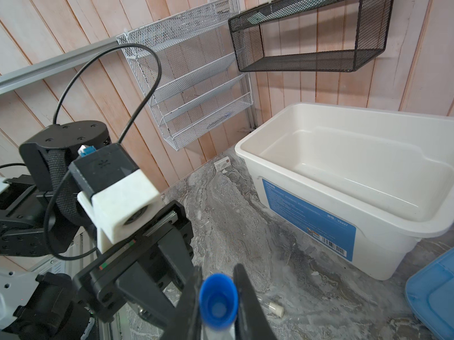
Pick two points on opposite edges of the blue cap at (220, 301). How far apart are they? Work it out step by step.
Physical span ≈ 1.4 cm
Edges: (199, 301), (237, 301)
Span in pixels = 237 - 199 = 38 px
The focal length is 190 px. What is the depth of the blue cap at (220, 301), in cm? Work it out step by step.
Depth = focal length · physical span / span in pixels = 190 · 1.4 / 38 = 7.0 cm
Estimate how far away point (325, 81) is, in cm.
54.3
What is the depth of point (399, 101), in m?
0.430
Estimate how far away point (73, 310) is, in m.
0.356
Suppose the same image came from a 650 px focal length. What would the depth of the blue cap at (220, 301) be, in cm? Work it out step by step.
Depth = focal length · physical span / span in pixels = 650 · 1.4 / 38 = 23.9 cm
